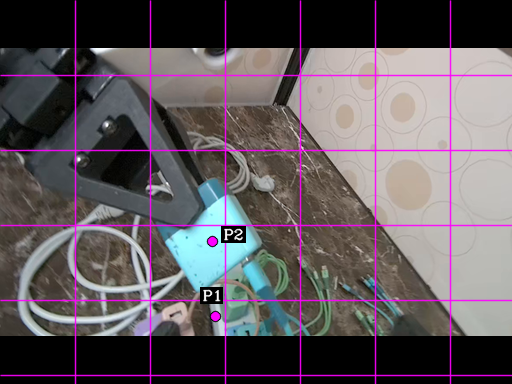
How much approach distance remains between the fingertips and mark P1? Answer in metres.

0.202

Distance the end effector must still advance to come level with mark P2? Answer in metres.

0.062

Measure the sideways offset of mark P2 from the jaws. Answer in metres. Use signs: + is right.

-0.038

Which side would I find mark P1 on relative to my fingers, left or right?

left

